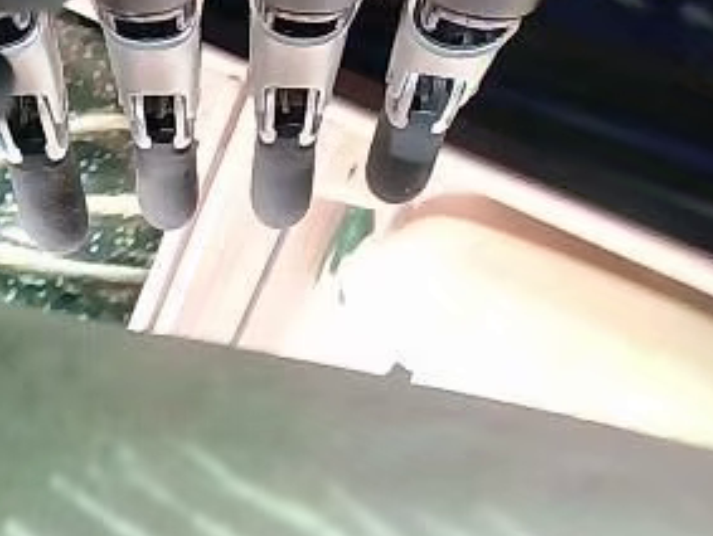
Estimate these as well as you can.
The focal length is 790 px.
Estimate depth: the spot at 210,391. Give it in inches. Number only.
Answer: 3.9
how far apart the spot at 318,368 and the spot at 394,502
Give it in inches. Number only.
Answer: 0.8
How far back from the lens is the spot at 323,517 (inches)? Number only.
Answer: 3.8
